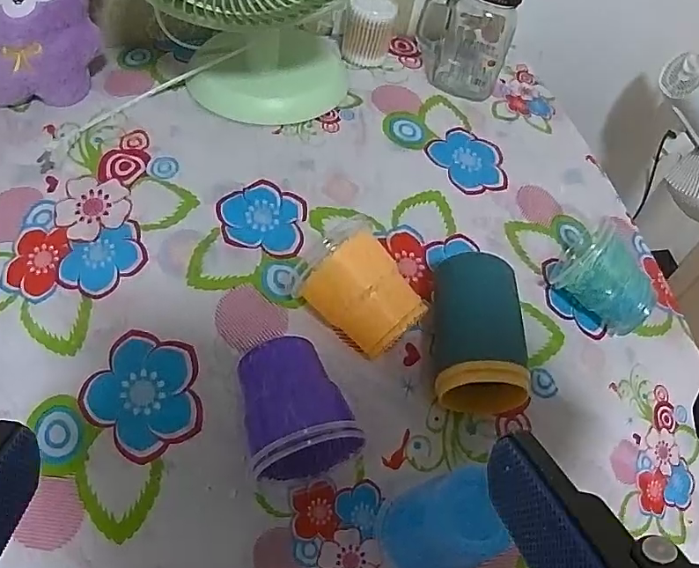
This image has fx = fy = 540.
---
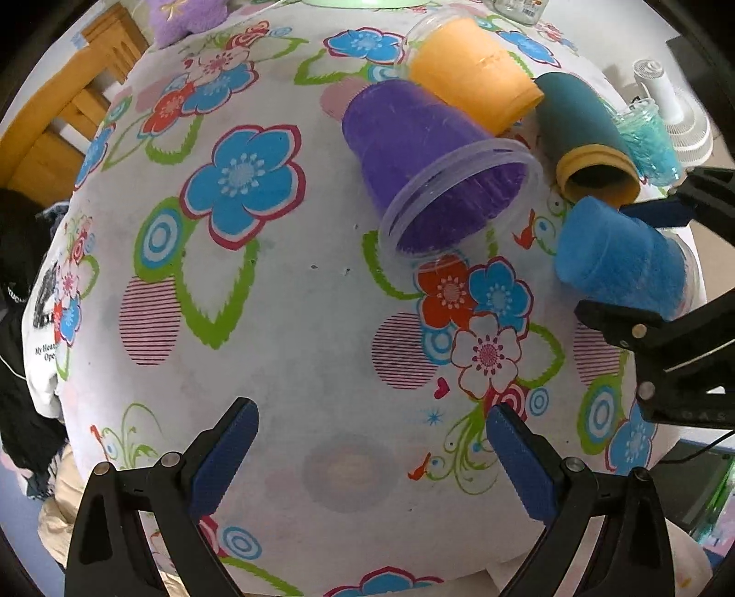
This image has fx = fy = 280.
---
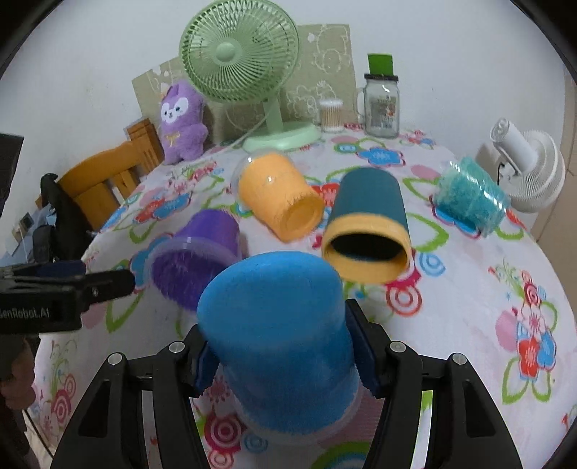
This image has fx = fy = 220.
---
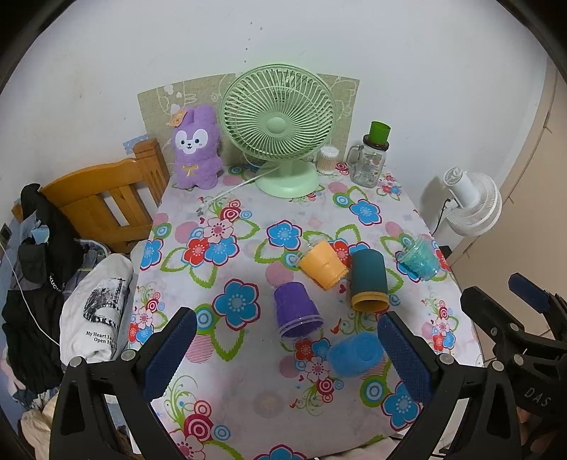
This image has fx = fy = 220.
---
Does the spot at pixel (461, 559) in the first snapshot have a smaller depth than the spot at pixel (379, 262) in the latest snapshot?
yes
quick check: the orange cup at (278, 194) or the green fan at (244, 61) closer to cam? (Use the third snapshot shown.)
the orange cup
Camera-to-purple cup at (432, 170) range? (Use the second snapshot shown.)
about 3.1 in
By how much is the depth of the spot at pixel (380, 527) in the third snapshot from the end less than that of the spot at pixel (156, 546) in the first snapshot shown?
6.5 in
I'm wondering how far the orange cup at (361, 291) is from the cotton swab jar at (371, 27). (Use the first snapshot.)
about 13.8 in
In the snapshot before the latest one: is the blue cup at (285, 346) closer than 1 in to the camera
no
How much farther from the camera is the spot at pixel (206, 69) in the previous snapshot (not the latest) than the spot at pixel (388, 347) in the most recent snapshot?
6.8 in
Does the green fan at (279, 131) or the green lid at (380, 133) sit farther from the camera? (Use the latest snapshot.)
the green lid
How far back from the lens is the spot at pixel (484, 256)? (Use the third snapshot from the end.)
about 5.7 in
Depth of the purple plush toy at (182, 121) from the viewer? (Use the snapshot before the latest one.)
about 16.6 in
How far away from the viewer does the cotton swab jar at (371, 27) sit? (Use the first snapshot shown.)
about 21.8 in
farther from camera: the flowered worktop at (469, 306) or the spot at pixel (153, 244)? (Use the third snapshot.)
the spot at pixel (153, 244)
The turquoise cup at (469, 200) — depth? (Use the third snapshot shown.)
about 6.5 in
